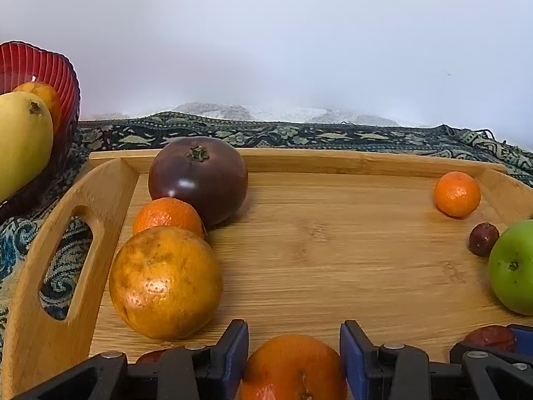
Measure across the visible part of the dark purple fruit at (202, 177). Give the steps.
Real span ≈ 6.4 cm
Edge pixels: (157, 154), (245, 199)
Apparent span = √((245 − 157)² + (199 − 154)²) = 99 px
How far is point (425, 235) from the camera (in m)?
0.265
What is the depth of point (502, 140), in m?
0.569
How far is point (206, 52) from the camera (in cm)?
43.7
